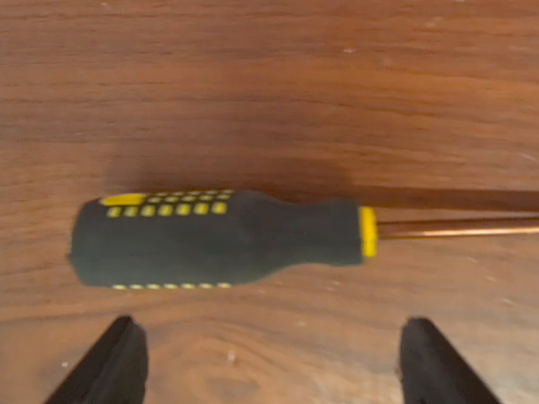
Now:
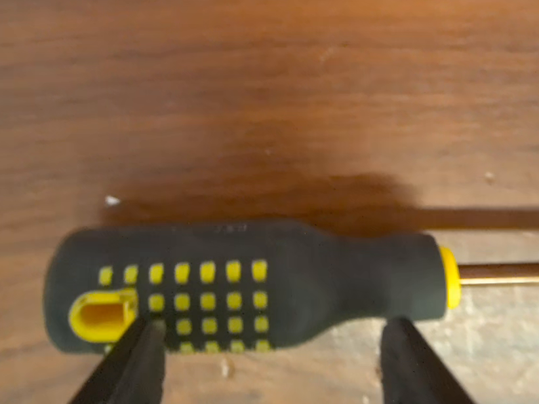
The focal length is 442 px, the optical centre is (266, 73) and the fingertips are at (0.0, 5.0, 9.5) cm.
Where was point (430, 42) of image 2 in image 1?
[409, 108]
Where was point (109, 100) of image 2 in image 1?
[167, 130]
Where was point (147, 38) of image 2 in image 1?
[198, 87]
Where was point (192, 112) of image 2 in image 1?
[224, 145]
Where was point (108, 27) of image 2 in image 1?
[172, 78]
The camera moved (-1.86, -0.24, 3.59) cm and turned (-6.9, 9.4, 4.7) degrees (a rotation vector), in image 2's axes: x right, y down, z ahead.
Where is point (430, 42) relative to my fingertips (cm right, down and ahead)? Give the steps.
Match in image 1: (409, 108)
Lens distortion: small
Corrected for the turn = (409, 108) rotated by (6.9, -9.4, -4.7) degrees = (332, 46)
Parallax in x = 332 - 430 = -98 px
Pixels from centre = 332 - 266 = 66 px
Depth = (focal length * move right - pixels from centre * move ahead) / parallax = (442 * (-1.86) - 66 * 3.59) / (-98) = (-822.12 - 236.94) / (-98) = -1059.06 / (-98) = 10.8 cm
Right of the camera = (x - centre x) * depth / focal length = (430 - 266) * 10.8 / 442 = 4.0 cm
Down from the camera = (y - centre y) * depth / focal length = (42 - 73) * 10.8 / 442 = -0.8 cm
From the fingertips = (right, down, depth) - fingertips = (4.0, -0.8, 10.8) - (0.0, 5.0, 9.5) = (4.0, -5.8, 1.3) cm
Between the fingers? no
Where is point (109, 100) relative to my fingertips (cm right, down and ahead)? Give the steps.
Match in image 1: (167, 130)
Lens distortion: small
Corrected for the turn = (167, 130) rotated by (6.9, -9.4, -4.7) degrees = (92, 89)
Parallax in x = 92 - 109 = -17 px
Pixels from centre = 92 - 266 = -174 px
Depth = (focal length * move right - pixels from centre * move ahead) / parallax = (442 * (-1.86) - (-174) * 3.59) / (-17) = (-822.12 - (-624.66)) / (-17) = -197.46 / (-17) = 11.6 cm
Right of the camera = (x - centre x) * depth / focal length = (109 - 266) * 11.6 / 442 = -4.1 cm
Down from the camera = (y - centre y) * depth / focal length = (100 - 73) * 11.6 / 442 = 0.7 cm
From the fingertips = (right, down, depth) - fingertips = (-4.1, 0.7, 11.6) - (0.0, 5.0, 9.5) = (-4.1, -4.3, 2.1) cm
Between the fingers? no
